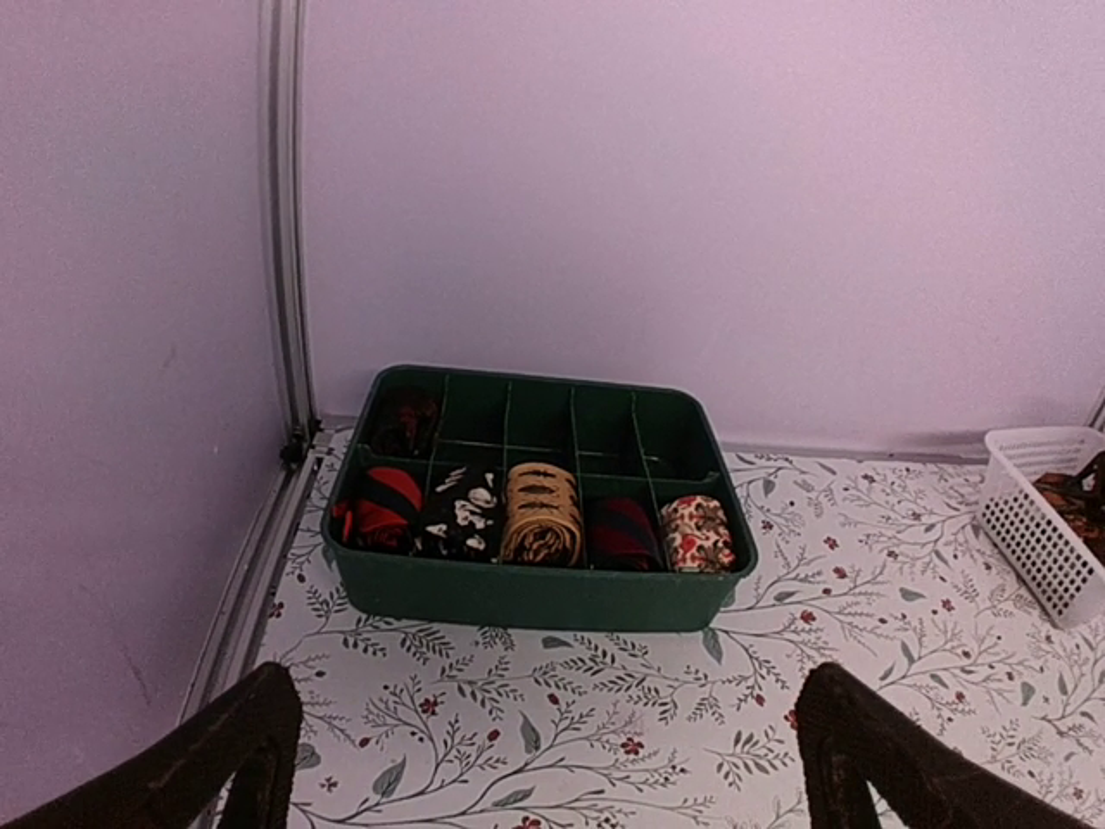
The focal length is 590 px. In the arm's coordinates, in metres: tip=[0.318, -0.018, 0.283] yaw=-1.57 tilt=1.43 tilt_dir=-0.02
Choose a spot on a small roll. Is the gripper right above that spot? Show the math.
Small roll: at (696, 527)
Where the gripper would land: below the picture
Gap right in the picture ≈ 0.135 m
Gap up in the picture ≈ 0.248 m
Picture right, in the arm's axes = (cos(yaw), sin(yaw)) = (cos(-1.57), sin(-1.57)) = (0.001, -1.000)
Picture up, in the arm's axes = (-sin(yaw), cos(yaw)) = (1.000, 0.001)
Move = gap right × picture right + gap up × picture up = 0.135 × (0.001, -1.000) + 0.248 × (1.000, 0.001) = (0.248, -0.135) m
Goal = tip + move = (0.318, -0.018) + (0.248, -0.135) = (0.566, -0.153) m
Distance to move = √(0.248² + (-0.135)²) = 0.282 m
Lined up (within 0.02 m)? 0.282 ≥ 0.02, so no
